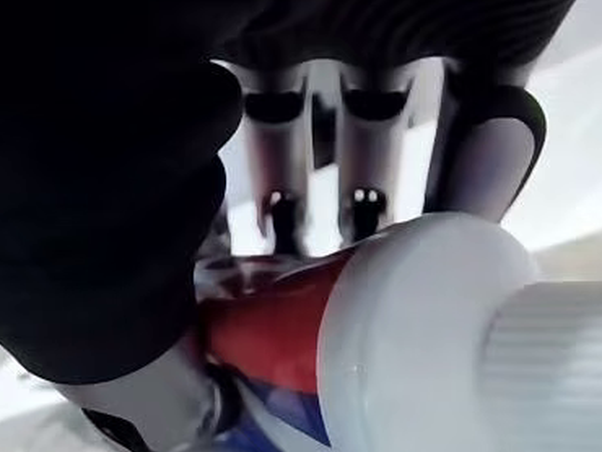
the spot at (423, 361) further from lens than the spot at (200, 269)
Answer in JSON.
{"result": false}

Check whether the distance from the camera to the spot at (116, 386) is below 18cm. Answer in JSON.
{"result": true}

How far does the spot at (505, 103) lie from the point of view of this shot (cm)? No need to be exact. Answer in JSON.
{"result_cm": 8}

